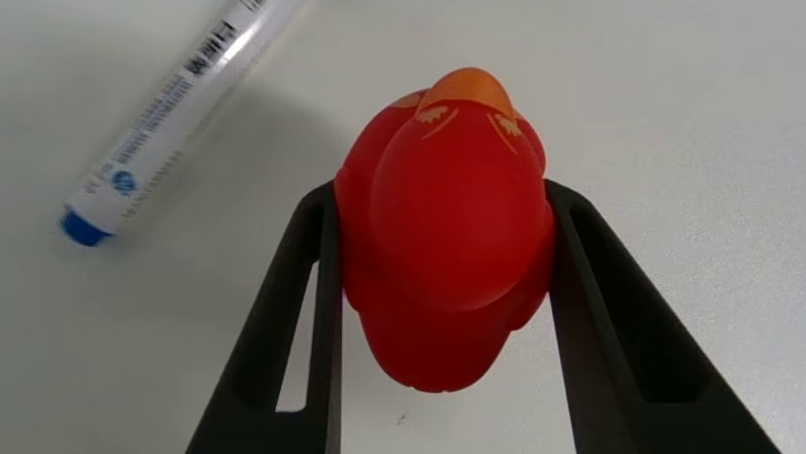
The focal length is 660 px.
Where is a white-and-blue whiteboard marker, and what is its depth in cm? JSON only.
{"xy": [138, 161], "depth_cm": 19.2}
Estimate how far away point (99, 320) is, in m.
0.20
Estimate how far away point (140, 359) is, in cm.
20.2
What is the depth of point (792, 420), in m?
0.19
